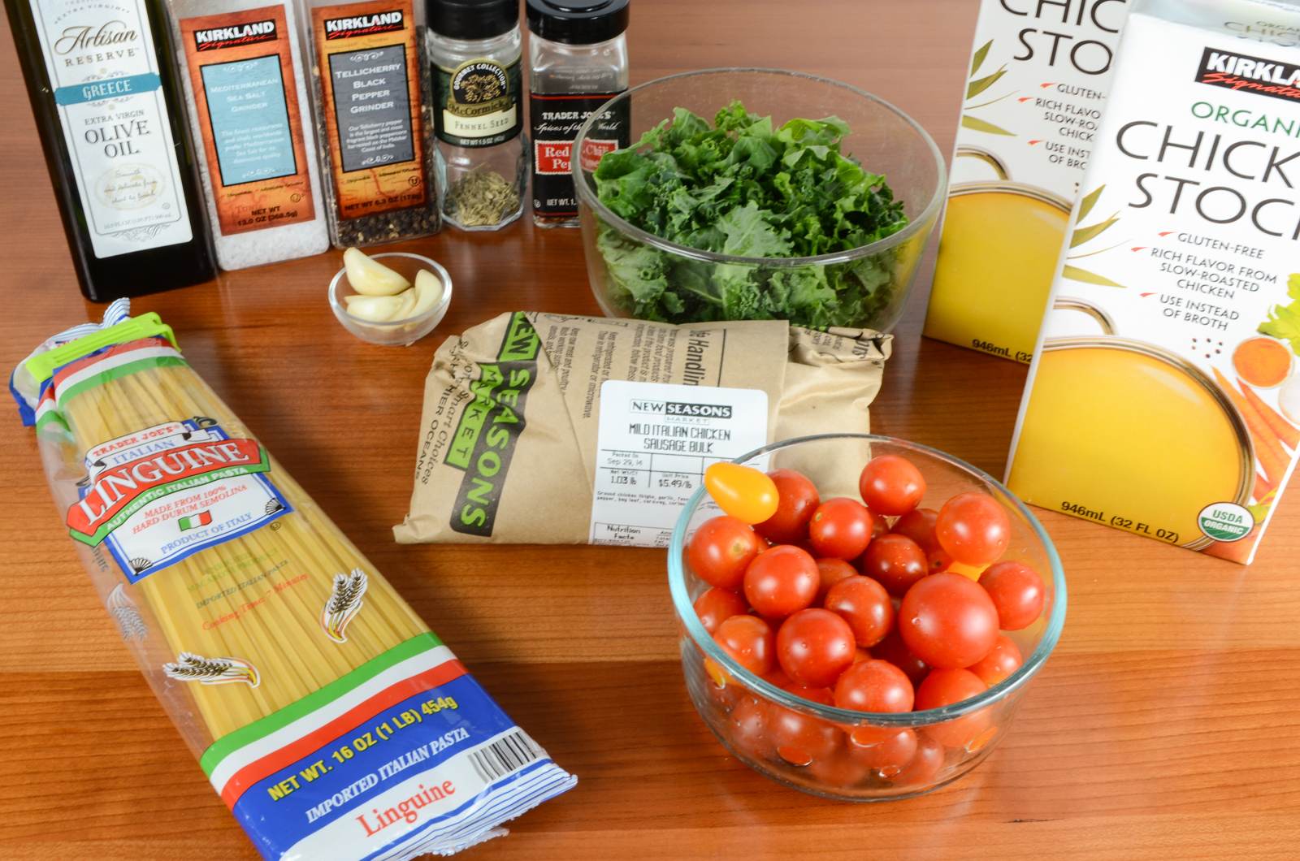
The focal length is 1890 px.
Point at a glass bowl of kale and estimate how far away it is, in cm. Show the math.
Pixel: (754, 199)
Opposite edges: (578, 194), (939, 207)
Apparent size = √((939 - 578)² + (207 - 194)²) = 361 px
True size ≈ 17.2 cm
Distance = focal length × true size / apparent size = 1890 × 17.2 / 361 = 90.0 cm
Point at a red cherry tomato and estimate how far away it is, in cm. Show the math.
Pixel: (948, 620)
Opposite edges: (903, 597), (992, 645)
Apparent size = √((992 - 903)² + (645 - 597)²) = 101 px
True size ≈ 3.7 cm
Distance = focal length × true size / apparent size = 1890 × 3.7 / 101 = 69.2 cm
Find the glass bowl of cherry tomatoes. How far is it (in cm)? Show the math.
Pixel: (860, 614)
Opposite edges: (669, 575), (1050, 649)
Apparent size = √((1050 - 669)² + (649 - 575)²) = 388 px
True size ≈ 14.7 cm
Distance = focal length × true size / apparent size = 1890 × 14.7 / 388 = 71.6 cm
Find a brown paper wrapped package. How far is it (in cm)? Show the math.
Pixel: (552, 410)
Opposite edges: (416, 456), (888, 335)
Apparent size = √((888 - 416)² + (456 - 335)²) = 487 px
True size ≈ 21.3 cm
Distance = focal length × true size / apparent size = 1890 × 21.3 / 487 = 82.7 cm
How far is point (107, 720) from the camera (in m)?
0.76
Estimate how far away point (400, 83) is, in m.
0.96
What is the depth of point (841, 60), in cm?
121.3
